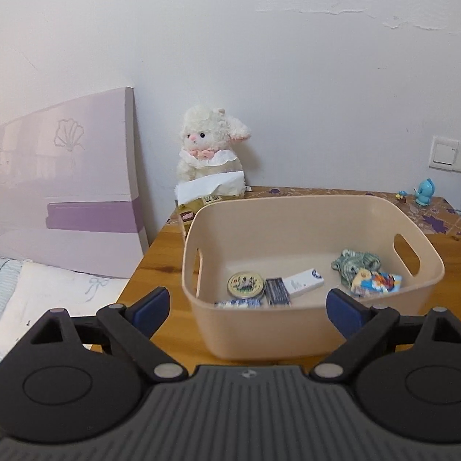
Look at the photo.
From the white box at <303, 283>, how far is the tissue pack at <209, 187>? 24.6 cm
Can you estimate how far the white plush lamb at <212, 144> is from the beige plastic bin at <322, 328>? 43.2 cm
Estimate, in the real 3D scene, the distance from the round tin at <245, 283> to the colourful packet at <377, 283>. 18.4 cm
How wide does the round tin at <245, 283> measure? 5.3 cm
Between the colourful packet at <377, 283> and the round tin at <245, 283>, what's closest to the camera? the colourful packet
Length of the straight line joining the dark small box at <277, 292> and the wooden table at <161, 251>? 24.5 cm
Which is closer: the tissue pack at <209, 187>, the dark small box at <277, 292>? the dark small box
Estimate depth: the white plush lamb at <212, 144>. 55.2 cm
